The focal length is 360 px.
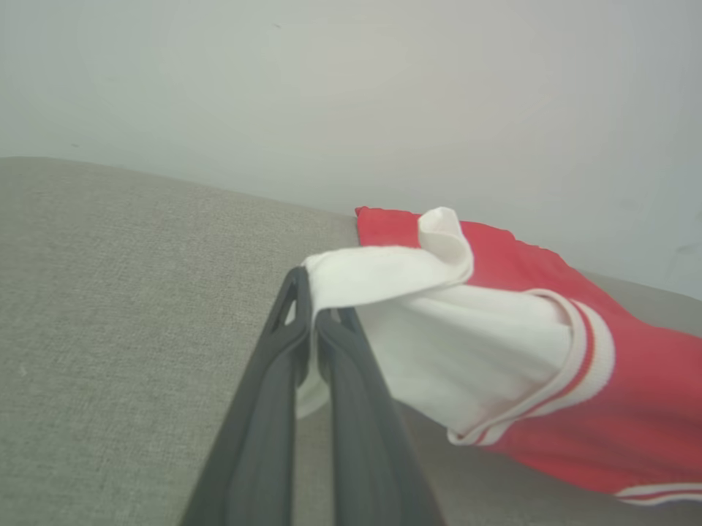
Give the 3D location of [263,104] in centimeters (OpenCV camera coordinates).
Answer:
(-12.3, -22.3, 48.7)

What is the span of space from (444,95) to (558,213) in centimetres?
30.7

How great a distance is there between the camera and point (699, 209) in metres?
0.66

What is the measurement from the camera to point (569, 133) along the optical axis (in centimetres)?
55.4

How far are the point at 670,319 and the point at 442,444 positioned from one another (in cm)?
41.1

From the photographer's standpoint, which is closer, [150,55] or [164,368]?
[164,368]

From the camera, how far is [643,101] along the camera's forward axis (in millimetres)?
535

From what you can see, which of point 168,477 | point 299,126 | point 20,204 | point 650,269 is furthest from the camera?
point 650,269

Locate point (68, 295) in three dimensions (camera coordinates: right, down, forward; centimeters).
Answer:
(-18.5, 2.2, 21.9)

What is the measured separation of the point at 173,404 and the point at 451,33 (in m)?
0.51

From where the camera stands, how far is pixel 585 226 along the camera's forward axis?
2.181ft

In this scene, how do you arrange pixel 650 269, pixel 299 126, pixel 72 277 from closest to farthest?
pixel 72 277 → pixel 299 126 → pixel 650 269

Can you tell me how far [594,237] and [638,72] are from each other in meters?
0.28

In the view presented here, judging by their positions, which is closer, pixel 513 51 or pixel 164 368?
pixel 164 368

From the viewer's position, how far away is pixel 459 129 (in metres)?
0.54

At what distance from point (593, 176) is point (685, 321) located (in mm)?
259

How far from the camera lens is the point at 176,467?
167 millimetres

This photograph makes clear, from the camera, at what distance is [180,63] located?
1.460 feet

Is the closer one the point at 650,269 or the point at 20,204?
the point at 20,204

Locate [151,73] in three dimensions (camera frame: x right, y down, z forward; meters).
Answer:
(-0.268, -0.255, 0.448)

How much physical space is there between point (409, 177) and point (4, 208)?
1.630ft

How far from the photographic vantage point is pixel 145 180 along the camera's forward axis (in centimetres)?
36.8

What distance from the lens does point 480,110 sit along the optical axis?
1.708 feet
